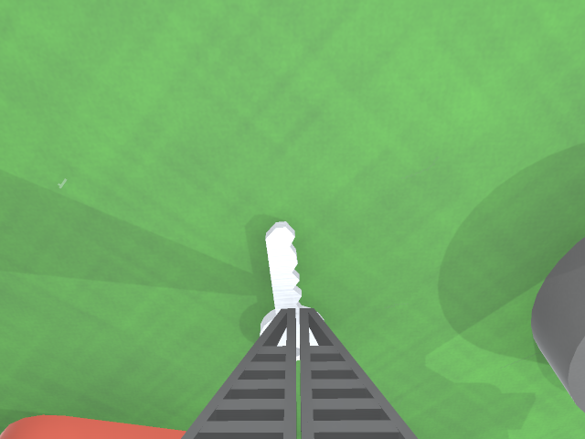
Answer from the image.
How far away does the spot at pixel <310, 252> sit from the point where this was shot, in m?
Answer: Estimated at 0.109 metres.
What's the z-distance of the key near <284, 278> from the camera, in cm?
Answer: The depth is 10.9 centimetres.
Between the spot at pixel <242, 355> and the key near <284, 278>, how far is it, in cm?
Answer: Around 3.6 centimetres, point to point.
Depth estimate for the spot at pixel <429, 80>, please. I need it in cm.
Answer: Roughly 8.6 centimetres from the viewpoint.
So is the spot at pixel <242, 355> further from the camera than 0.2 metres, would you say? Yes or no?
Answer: no
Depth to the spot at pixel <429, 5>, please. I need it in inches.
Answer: 3.1 inches or so.
